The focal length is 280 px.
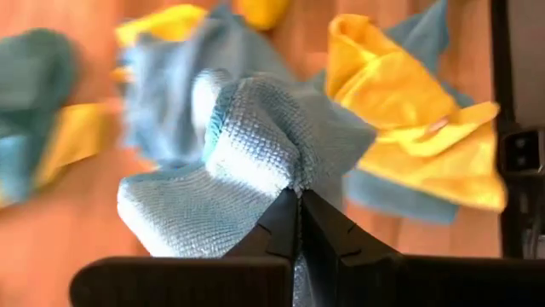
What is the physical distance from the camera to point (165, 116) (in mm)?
276

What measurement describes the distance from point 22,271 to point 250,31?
394 millimetres

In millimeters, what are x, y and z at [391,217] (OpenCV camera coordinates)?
(130, 68, 305)

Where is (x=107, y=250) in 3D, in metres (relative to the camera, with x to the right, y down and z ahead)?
(-0.198, 0.112, 0.324)

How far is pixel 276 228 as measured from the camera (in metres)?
0.072

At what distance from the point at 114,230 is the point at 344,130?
1.048 ft

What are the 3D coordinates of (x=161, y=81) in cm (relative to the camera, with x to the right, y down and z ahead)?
(-11.8, -7.8, 28.7)

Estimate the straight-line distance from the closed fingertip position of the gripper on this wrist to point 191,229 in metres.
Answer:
0.045

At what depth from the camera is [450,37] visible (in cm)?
32.8

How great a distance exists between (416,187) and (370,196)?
47 mm

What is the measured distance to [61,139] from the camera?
0.326 m

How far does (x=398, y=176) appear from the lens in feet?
0.933

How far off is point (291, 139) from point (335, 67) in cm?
24.0

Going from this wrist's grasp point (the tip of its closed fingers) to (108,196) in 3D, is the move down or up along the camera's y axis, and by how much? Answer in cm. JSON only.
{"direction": "down", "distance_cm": 3.1}

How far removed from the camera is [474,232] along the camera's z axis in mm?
295

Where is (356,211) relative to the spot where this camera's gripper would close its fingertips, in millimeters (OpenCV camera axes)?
(82, 43, 199)

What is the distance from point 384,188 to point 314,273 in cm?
23.3

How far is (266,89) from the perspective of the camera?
0.109 m

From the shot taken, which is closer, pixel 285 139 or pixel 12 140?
pixel 285 139

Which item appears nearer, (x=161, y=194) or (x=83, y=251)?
(x=161, y=194)

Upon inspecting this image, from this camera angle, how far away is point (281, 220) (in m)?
0.078

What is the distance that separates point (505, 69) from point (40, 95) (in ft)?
1.792

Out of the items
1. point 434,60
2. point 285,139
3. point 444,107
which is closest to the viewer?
point 285,139

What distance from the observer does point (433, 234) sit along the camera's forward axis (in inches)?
11.73

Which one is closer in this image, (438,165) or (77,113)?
(438,165)

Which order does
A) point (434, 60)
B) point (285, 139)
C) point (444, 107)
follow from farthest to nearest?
point (434, 60)
point (444, 107)
point (285, 139)

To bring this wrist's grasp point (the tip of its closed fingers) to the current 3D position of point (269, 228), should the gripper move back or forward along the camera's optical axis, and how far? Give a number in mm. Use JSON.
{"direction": "back", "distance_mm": 37}
